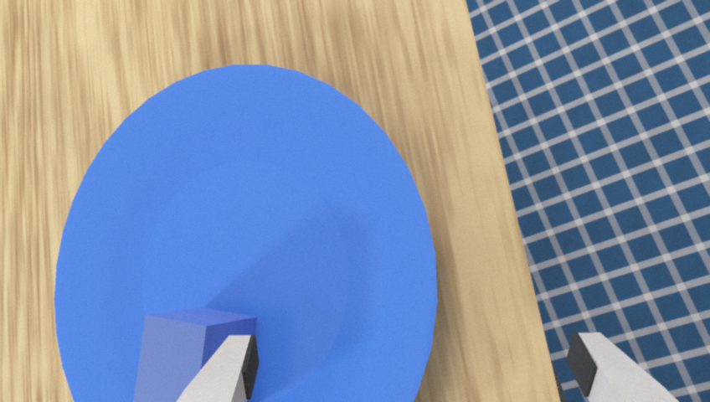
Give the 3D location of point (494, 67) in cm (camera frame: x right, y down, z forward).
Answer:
(27.1, -25.9, 94.2)

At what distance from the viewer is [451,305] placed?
25.1 cm

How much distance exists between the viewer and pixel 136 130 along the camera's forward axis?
31.5 cm

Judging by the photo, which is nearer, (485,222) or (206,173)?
(485,222)

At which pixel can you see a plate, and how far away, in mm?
[251,239], 294 mm

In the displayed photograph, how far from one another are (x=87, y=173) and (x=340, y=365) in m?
0.21

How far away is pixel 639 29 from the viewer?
85.7 centimetres

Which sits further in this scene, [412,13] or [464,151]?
[412,13]

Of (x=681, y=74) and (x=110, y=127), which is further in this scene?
(x=681, y=74)

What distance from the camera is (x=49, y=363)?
1.137ft

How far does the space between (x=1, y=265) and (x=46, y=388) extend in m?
0.10

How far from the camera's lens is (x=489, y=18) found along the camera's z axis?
957 mm

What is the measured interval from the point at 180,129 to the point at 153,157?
1.07 inches

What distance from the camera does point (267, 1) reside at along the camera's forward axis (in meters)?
0.32

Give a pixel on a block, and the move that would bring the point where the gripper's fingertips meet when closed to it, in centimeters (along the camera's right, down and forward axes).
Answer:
(182,348), offset (-10.7, 2.5, 8.1)

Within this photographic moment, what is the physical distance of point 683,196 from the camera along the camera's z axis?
0.80 meters

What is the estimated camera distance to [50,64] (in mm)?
385

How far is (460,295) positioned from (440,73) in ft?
0.40

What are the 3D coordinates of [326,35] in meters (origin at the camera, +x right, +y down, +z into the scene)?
(-0.017, -0.101, 0.297)
